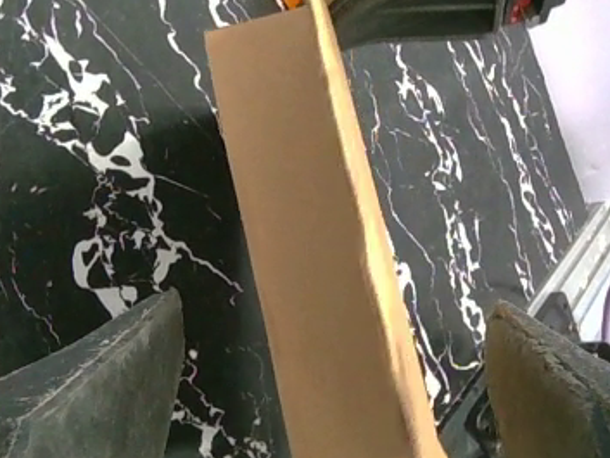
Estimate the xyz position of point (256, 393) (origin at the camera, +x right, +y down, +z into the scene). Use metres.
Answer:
(-0.024, 0.083, 0.343)

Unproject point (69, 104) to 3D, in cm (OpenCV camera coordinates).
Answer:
(-10.0, -5.3, 29.4)

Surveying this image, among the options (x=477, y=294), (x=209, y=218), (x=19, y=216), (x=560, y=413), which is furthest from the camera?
(x=477, y=294)

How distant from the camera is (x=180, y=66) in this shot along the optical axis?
13.40 inches

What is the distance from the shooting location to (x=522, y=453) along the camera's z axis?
11.4cm

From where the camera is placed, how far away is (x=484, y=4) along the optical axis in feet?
0.83

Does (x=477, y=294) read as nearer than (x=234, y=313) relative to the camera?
No

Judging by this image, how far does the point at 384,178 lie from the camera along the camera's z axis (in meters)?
0.45

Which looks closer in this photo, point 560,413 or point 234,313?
point 560,413

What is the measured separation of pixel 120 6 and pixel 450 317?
0.985ft

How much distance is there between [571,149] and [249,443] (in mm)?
516

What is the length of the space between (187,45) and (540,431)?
0.29m

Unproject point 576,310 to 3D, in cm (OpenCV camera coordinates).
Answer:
(26.4, 7.9, 64.5)

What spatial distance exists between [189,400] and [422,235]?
0.22 meters

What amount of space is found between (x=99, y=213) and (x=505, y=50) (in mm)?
450

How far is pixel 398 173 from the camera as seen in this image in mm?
462

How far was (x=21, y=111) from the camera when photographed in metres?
0.28

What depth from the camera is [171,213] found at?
1.060ft

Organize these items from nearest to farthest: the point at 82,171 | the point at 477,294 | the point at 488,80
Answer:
the point at 82,171
the point at 477,294
the point at 488,80

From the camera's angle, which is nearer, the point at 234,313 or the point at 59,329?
the point at 59,329

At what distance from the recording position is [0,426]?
78 mm

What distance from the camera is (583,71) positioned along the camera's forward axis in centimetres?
69.3

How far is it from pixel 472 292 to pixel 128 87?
0.30 metres
